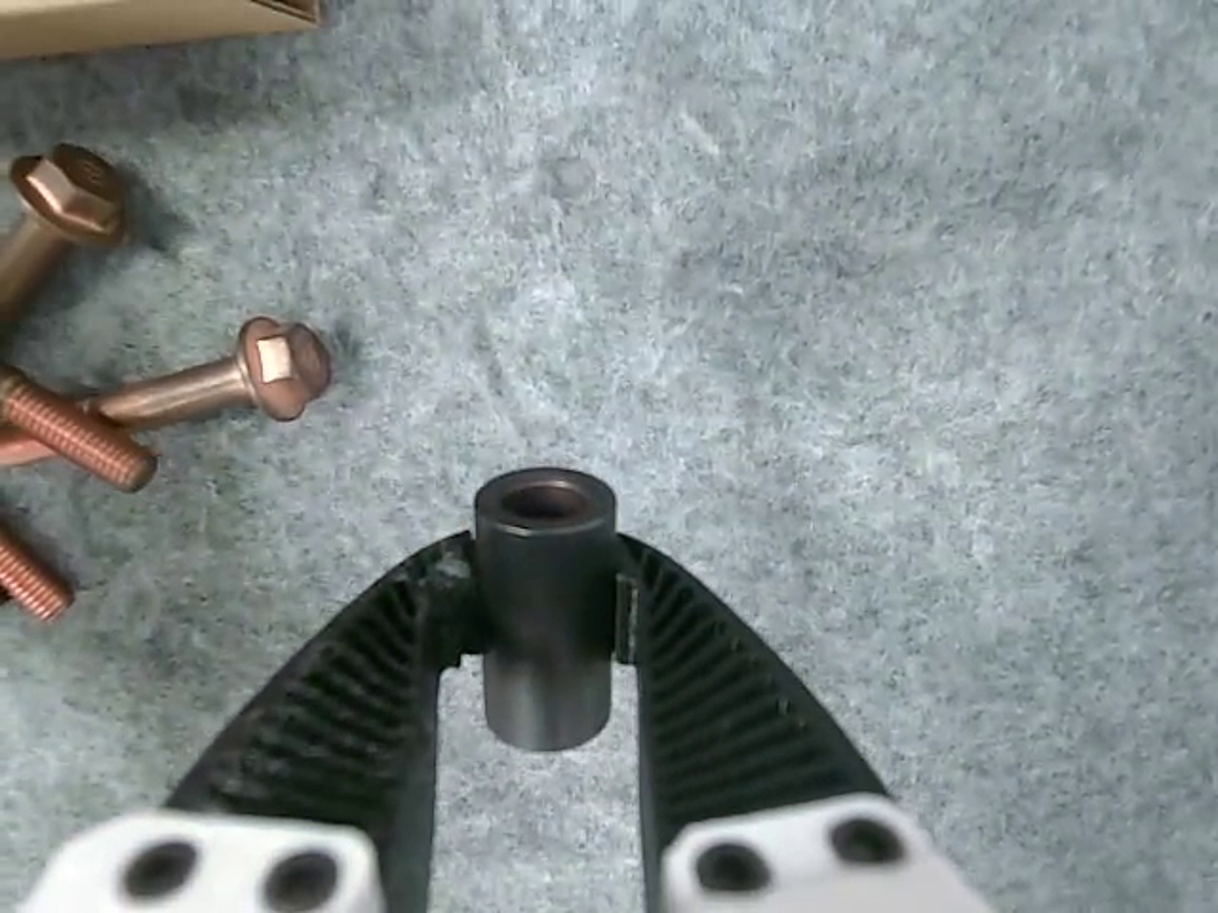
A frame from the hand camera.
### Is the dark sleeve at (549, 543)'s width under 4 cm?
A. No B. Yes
B.

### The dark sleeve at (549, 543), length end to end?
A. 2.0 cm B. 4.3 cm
B.

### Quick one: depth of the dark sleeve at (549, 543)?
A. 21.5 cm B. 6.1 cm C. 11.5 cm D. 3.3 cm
C.

